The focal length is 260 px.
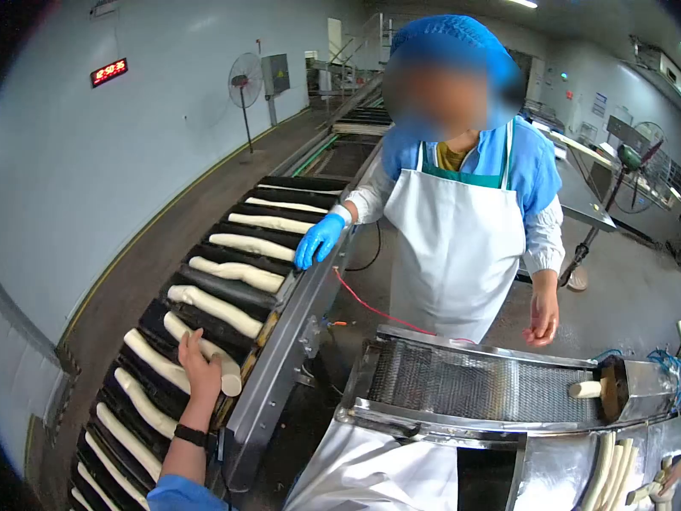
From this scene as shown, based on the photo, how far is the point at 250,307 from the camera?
58.2 centimetres

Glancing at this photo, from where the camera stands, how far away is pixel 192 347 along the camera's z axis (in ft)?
1.37

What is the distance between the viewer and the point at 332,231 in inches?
25.75

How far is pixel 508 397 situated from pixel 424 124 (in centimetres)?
66.0

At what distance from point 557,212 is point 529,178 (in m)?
0.16

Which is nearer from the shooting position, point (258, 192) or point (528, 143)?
point (528, 143)

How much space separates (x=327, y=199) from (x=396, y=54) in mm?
558

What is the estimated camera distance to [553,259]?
0.46m

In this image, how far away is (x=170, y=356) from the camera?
17.65 inches

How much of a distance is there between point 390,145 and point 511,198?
1.042ft

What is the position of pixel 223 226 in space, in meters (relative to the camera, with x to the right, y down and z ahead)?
(-0.401, -0.100, 0.828)

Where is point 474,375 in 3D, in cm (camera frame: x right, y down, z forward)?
(31.7, 28.6, 51.9)

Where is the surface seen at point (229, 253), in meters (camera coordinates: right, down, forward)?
(-0.320, -0.009, 0.709)

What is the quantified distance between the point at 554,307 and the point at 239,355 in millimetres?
671

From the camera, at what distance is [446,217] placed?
51.4cm

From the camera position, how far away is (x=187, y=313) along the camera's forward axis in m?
0.58

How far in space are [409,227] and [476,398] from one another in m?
0.43

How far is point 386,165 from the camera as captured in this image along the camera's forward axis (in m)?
0.65

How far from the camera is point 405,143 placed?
555 millimetres
